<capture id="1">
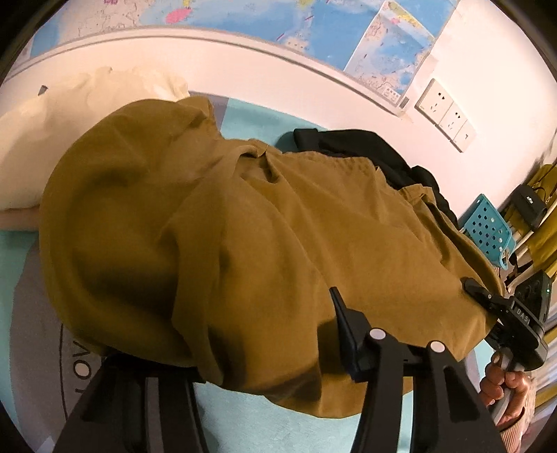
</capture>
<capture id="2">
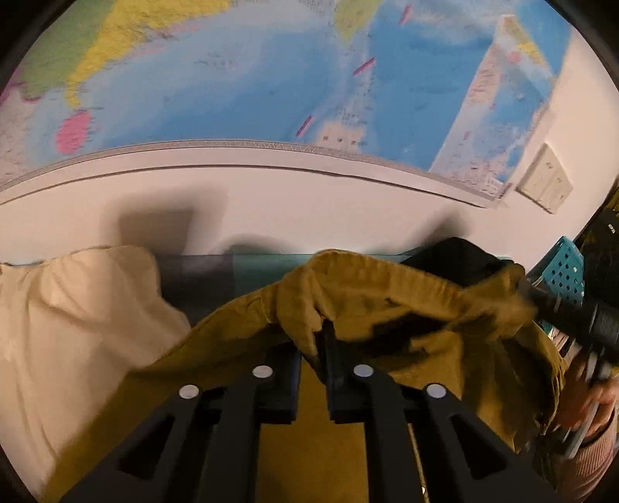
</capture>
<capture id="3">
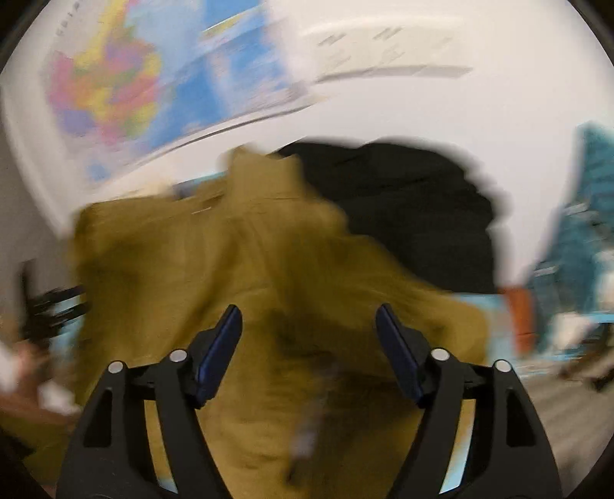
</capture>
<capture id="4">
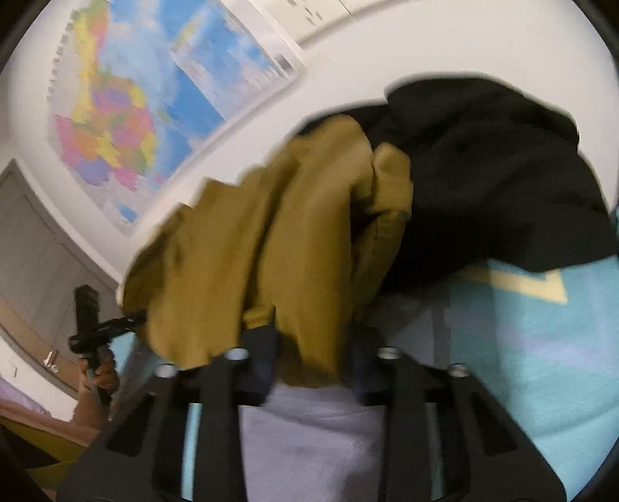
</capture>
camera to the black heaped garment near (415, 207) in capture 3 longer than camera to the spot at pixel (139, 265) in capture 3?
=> No.
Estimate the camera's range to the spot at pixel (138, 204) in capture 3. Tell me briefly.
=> That's 0.410 m.
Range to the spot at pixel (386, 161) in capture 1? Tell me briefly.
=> Looks like 0.391 m.
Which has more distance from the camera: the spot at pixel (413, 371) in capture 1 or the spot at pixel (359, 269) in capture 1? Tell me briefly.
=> The spot at pixel (359, 269) in capture 1, I'd say.
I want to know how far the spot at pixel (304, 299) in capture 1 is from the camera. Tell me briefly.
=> Roughly 0.084 m from the viewpoint.
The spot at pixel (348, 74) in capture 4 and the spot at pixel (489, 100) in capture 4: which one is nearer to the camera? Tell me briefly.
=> The spot at pixel (489, 100) in capture 4 is in front.
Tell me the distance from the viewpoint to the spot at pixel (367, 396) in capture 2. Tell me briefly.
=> Looks like 0.067 m.
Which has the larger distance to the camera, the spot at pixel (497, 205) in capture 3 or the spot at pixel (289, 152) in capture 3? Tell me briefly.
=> The spot at pixel (289, 152) in capture 3, by depth.
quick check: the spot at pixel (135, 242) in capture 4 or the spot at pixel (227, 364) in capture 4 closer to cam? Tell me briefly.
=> Closer: the spot at pixel (227, 364) in capture 4
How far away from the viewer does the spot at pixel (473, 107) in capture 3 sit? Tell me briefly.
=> Depth: 0.278 m.
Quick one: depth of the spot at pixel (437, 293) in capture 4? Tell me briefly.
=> Approximately 0.127 m.
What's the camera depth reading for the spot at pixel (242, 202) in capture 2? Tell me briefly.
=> 0.154 m or so.
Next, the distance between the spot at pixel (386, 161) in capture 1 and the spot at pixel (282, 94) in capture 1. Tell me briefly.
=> That's roughly 0.250 m.
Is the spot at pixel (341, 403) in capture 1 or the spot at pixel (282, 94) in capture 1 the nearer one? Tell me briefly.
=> It looks like the spot at pixel (341, 403) in capture 1 is nearer.
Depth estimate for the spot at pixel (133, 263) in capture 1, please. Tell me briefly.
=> It's roughly 0.075 m from the lens.
